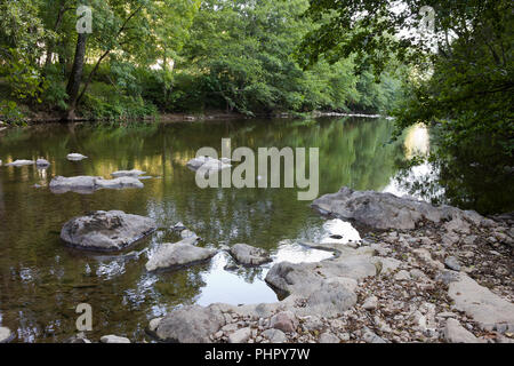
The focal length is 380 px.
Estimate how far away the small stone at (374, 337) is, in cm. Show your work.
Endpoints: (364, 328), (386, 342)
Actual size ≈ 23.8 cm
Apparent size = √((386 - 364)² + (342 - 328)²) = 26 px
Distance = focal length · actual size / apparent size = 380 · 23.8 / 26 = 347.8 cm
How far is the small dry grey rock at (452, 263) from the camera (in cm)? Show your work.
Endpoints: (444, 263), (460, 263)
Actual size ≈ 21.2 cm
Apparent size = 460 - 444 = 16 px
Distance = focal length · actual size / apparent size = 380 · 21.2 / 16 = 503.5 cm
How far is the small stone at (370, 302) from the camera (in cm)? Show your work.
Endpoints: (362, 305), (377, 305)
Actual size ≈ 16.0 cm
Apparent size = 377 - 362 = 15 px
Distance = focal length · actual size / apparent size = 380 · 16.0 / 15 = 405.3 cm
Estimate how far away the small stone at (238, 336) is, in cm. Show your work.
Endpoints: (228, 337), (251, 334)
Actual size ≈ 20.5 cm
Apparent size = √((251 - 228)² + (337 - 334)²) = 23 px
Distance = focal length · actual size / apparent size = 380 · 20.5 / 23 = 338.7 cm
